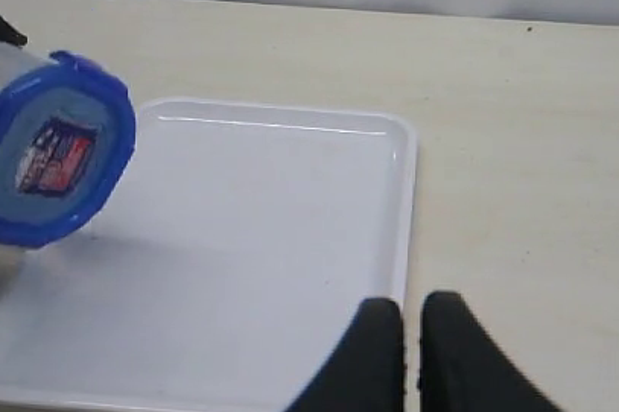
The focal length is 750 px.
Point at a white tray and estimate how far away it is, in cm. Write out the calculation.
Position in the image: (198, 303)
Edges: (40, 251), (405, 280)
Size in the image = √((405 - 40)² + (280 - 251)²) = 366 px
Actual size ≈ 20.3 cm
Depth = focal length × actual size / size in the image = 750 × 20.3 / 366 = 41.6 cm
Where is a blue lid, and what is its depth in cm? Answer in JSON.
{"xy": [37, 152], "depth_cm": 31.0}
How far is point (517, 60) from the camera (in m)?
0.66
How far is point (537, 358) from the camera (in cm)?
37.2
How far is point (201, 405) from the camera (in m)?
0.34
